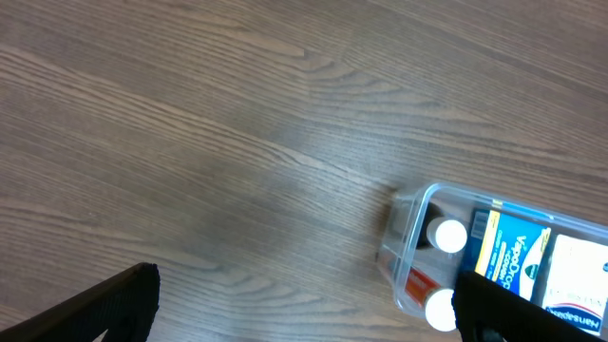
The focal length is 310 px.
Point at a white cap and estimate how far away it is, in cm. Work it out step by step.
Pixel: (446, 231)
Edges: (427, 235), (466, 235)
Size in pixels = 466 - 427 = 39 px
True size ≈ 3.4 cm
Distance from the camera = focal length × true size / size in pixels = 310 × 3.4 / 39 = 27.0 cm
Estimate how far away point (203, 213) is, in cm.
37.1
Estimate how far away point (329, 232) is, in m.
0.384
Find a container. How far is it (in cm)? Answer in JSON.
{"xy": [448, 200], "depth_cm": 39.8}
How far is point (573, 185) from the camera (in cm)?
41.3
